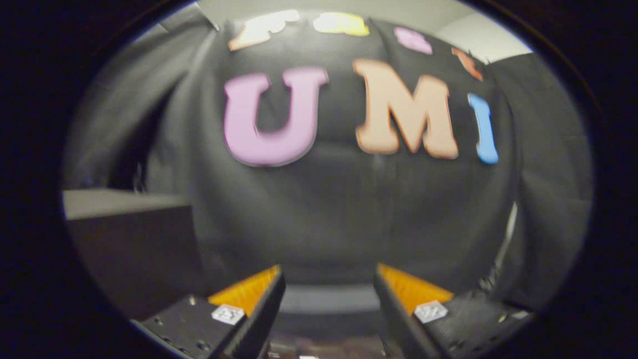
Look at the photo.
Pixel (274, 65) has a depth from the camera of 47.3 cm.
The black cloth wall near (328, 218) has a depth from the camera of 46.0 cm.
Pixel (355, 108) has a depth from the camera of 46.6 cm.
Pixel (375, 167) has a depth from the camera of 46.3 cm.
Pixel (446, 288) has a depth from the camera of 45.0 cm.
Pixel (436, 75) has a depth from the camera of 47.8 cm.
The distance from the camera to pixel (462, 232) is 46.1 cm.
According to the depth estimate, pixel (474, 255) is 45.8 cm from the camera.
